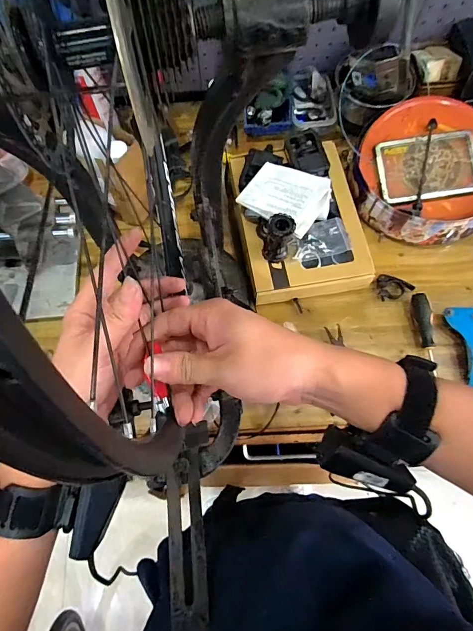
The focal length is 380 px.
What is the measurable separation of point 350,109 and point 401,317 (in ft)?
1.538

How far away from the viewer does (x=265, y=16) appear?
0.841ft

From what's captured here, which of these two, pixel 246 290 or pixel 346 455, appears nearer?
pixel 346 455

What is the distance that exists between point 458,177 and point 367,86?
270mm

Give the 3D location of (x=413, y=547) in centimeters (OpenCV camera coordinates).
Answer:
(18.2, 24.1, 39.7)

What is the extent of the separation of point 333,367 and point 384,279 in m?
0.550

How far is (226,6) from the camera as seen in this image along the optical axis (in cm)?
25.2

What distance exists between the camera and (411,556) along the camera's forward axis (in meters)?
0.392

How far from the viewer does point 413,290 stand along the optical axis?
0.745m

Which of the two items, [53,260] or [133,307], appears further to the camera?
[53,260]

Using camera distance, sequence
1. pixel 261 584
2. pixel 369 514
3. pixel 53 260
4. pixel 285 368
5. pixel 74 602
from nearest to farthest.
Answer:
1. pixel 285 368
2. pixel 261 584
3. pixel 369 514
4. pixel 53 260
5. pixel 74 602

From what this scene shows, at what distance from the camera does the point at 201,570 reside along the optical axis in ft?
0.943

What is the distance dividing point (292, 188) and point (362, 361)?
51.6 cm

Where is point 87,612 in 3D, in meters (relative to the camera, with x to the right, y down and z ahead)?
(-0.501, 0.993, 1.230)

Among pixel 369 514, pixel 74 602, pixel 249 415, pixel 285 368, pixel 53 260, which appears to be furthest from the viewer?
pixel 74 602

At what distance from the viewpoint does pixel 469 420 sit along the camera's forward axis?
255mm

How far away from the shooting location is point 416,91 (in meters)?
0.803

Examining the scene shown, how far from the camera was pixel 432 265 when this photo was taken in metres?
0.788

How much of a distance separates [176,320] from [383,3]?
0.253 meters

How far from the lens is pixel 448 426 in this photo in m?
0.253

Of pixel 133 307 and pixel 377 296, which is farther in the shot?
pixel 377 296

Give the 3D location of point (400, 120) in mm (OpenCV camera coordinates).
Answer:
(318, -377, 762)

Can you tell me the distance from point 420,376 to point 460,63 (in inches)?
32.53
